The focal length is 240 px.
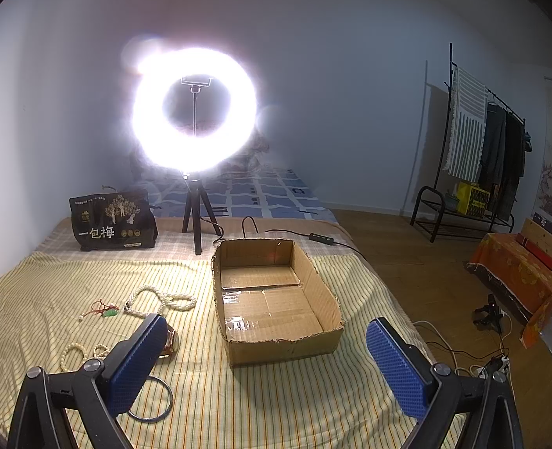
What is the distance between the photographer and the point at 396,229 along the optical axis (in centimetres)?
178.0

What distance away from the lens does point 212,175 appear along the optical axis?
51.21 inches

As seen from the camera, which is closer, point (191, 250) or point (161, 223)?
point (191, 250)

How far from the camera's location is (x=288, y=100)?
163.7cm

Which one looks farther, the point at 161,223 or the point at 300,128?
the point at 300,128

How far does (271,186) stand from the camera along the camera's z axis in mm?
1249

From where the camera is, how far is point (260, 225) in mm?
736

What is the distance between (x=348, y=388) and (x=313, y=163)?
1763mm

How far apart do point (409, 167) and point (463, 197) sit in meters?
0.592

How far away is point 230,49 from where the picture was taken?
4.629 feet

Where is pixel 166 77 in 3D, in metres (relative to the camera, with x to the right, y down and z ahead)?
(-0.235, -0.333, 0.421)

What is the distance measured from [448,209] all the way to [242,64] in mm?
1990

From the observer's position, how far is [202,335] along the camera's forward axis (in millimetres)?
332

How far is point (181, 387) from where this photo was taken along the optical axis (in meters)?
0.243

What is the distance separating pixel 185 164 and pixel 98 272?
32.0 cm

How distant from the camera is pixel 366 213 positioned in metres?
2.071

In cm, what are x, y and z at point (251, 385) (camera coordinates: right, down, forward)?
(-3.0, 20.9, 26.2)

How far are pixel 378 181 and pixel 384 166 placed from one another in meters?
0.140

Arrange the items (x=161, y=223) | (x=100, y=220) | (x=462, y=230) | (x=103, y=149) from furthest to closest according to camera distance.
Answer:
(x=462, y=230) > (x=103, y=149) > (x=161, y=223) > (x=100, y=220)

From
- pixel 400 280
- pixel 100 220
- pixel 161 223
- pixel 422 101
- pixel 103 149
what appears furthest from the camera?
pixel 422 101

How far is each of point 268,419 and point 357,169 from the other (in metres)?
1.973

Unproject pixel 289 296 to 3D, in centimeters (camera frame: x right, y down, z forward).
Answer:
(2.5, 13.3, 43.7)

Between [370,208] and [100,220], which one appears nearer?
[100,220]
